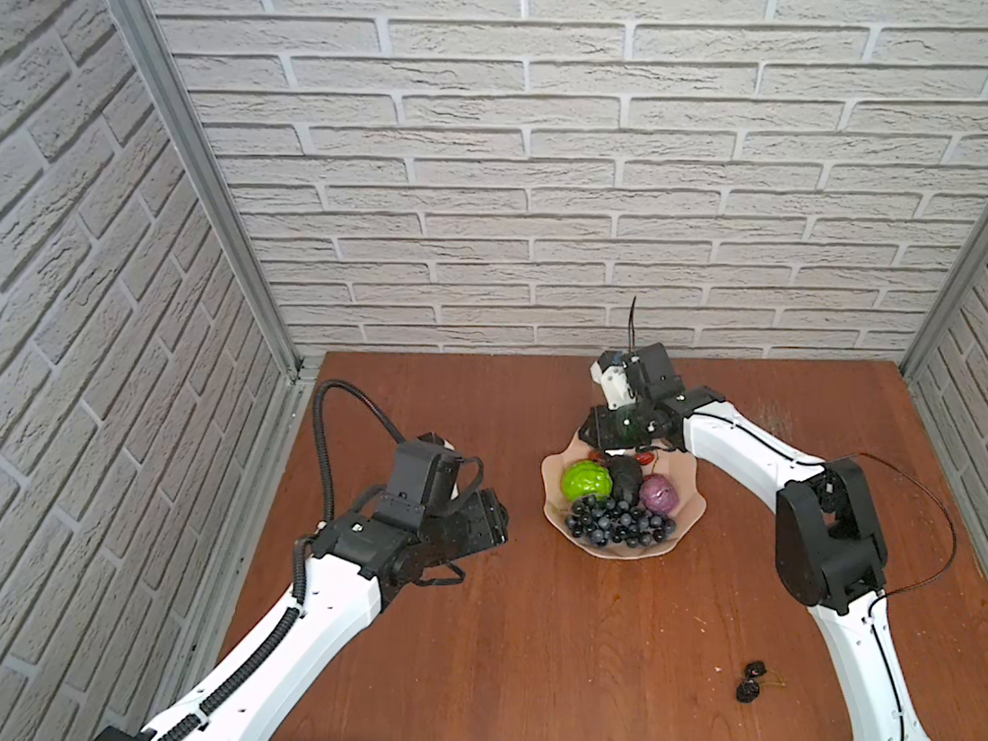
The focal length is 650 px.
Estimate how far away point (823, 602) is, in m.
0.634
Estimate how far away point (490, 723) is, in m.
0.832
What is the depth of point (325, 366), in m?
1.241
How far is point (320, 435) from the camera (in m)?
0.661
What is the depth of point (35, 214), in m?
0.660
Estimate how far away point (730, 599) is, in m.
0.947
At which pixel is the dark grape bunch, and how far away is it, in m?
(603, 522), 0.919 m
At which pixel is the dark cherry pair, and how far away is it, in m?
(748, 689), 0.836 m
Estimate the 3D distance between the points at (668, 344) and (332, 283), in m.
0.625
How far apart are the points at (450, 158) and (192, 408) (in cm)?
53.0
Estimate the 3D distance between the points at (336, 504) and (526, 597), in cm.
38.7
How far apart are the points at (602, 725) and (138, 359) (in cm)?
75.7
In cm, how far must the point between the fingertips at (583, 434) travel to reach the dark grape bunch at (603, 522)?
17.9
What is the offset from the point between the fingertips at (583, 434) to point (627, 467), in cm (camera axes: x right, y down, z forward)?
6.9, 5.3, -1.5
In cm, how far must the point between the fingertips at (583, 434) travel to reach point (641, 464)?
10.4
